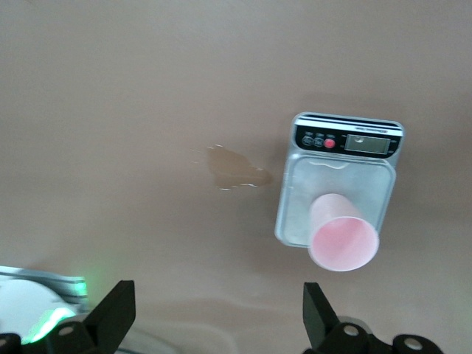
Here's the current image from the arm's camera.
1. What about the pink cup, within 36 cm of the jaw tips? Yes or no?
yes
